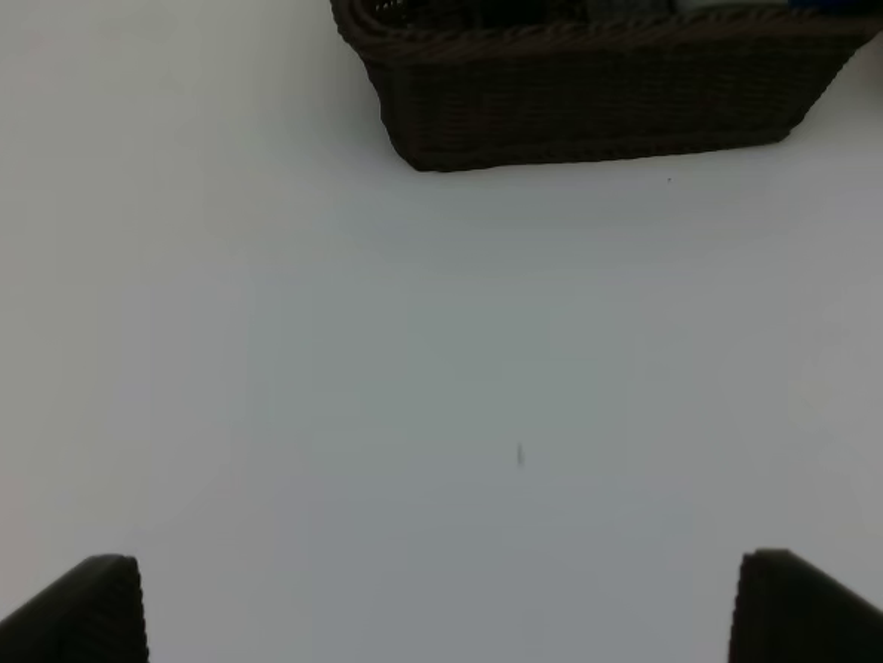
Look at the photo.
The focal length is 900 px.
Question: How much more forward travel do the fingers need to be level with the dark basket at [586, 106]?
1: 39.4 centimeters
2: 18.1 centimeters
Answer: 1

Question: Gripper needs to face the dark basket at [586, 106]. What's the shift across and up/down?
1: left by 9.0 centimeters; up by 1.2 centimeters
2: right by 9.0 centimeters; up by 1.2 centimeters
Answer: 2

